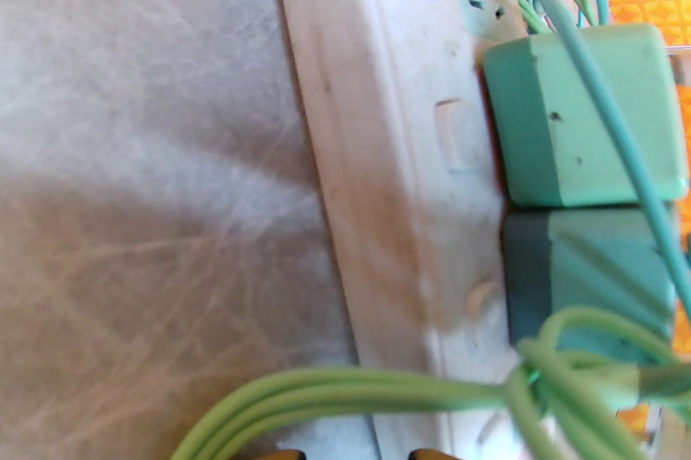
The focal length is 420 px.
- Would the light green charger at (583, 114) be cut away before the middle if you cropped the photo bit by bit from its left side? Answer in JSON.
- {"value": "no"}
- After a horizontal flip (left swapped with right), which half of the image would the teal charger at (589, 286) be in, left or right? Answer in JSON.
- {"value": "left"}
